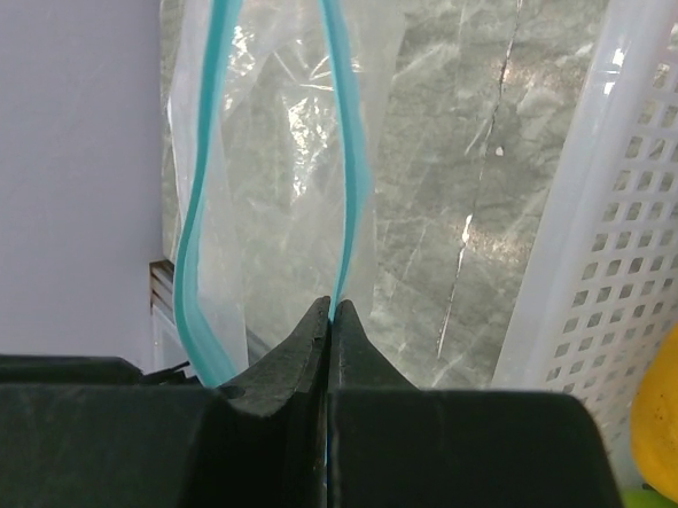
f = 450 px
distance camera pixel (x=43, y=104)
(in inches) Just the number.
22.1
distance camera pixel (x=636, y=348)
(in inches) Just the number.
7.4
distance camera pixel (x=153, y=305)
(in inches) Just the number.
29.4
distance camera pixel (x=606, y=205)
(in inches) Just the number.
5.5
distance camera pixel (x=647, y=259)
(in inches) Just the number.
6.5
